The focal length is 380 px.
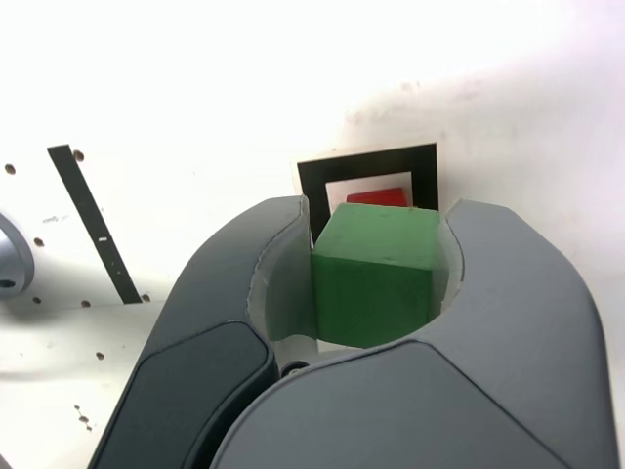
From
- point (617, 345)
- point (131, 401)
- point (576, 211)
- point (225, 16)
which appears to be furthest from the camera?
point (617, 345)

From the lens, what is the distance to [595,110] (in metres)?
0.239

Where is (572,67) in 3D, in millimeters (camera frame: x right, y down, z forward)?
(160, -102, 230)

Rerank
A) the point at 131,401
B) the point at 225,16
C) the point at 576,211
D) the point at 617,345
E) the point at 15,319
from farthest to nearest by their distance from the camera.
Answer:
the point at 15,319
the point at 617,345
the point at 576,211
the point at 225,16
the point at 131,401

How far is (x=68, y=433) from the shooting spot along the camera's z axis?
465 millimetres

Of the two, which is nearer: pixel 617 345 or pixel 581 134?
pixel 581 134

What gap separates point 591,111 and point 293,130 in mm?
192

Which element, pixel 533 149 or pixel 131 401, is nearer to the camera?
pixel 131 401

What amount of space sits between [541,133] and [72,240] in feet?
1.230

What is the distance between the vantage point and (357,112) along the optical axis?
10.06 inches

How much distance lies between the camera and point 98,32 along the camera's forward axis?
0.821 feet

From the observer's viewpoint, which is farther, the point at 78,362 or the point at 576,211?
the point at 78,362

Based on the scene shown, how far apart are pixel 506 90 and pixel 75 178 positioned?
0.320 m

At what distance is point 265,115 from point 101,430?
0.431 meters

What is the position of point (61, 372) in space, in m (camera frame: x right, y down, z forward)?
(-0.272, 0.151, 0.413)

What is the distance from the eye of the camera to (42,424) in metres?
0.463

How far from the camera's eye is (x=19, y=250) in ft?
1.082

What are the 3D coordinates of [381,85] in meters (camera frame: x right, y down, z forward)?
(0.047, -0.097, 0.246)

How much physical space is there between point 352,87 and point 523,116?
0.371 ft

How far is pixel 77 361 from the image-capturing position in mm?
401

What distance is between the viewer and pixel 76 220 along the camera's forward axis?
320 millimetres

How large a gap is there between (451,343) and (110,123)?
0.958 ft

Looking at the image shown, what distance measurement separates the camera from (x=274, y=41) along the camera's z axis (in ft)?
0.790
